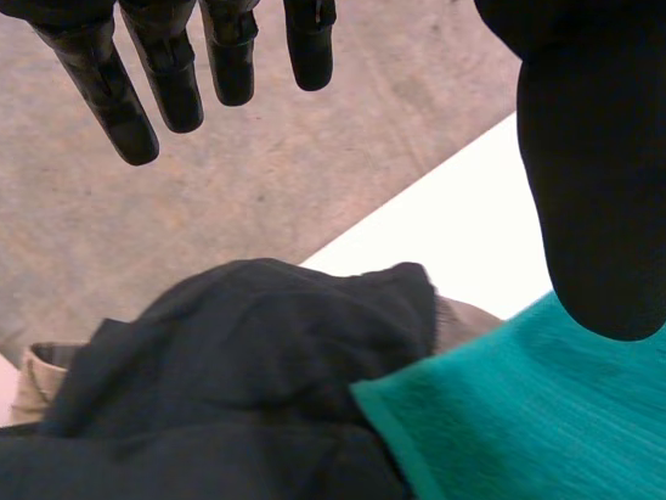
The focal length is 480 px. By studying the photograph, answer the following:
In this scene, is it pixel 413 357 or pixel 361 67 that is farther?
pixel 361 67

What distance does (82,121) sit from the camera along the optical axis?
53.3cm

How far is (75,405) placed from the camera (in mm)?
222

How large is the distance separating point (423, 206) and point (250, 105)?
23.8 cm

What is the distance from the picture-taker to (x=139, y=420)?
22.5cm

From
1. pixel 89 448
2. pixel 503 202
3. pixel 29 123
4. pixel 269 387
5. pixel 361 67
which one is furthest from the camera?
pixel 361 67

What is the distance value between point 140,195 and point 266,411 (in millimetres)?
410

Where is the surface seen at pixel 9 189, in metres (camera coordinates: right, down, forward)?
(-0.362, -0.068, 0.527)

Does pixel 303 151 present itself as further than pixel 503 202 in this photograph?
Yes

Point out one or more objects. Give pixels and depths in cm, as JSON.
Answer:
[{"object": "dark garment", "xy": [229, 387], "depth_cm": 24.2}]

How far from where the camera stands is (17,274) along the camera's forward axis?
548mm

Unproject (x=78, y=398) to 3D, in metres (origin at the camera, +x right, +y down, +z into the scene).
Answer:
(-0.123, 0.071, 0.224)

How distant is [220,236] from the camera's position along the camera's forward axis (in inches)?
23.74

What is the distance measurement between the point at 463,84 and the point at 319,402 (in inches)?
21.08

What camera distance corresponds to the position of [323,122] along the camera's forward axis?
0.608 metres

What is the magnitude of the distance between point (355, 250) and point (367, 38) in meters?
0.265

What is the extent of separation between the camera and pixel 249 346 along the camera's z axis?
0.853 ft

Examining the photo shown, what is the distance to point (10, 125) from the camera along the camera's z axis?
51.5 centimetres
